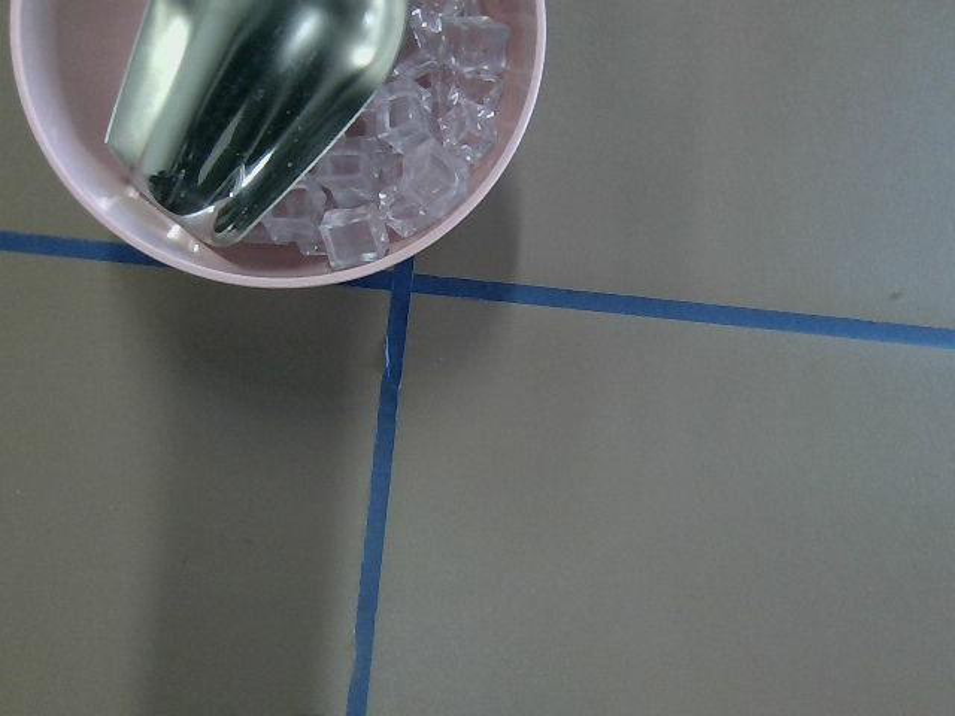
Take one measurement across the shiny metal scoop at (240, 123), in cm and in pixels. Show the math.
Real size ≈ 10.3 cm
Edge pixels: (109, 123), (351, 123)
Apparent size = 351 − 109 = 242 px
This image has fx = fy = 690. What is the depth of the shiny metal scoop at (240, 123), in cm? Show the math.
Depth = focal length × real size ÷ apparent size = 690 × 10.3 ÷ 242 = 29.4 cm
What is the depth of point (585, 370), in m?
0.36
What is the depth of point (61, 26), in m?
0.28
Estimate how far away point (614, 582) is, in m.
0.35
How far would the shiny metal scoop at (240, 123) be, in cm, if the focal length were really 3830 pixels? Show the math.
Depth = focal length × real size ÷ apparent size = 3830 × 10.3 ÷ 242 = 163.0 cm
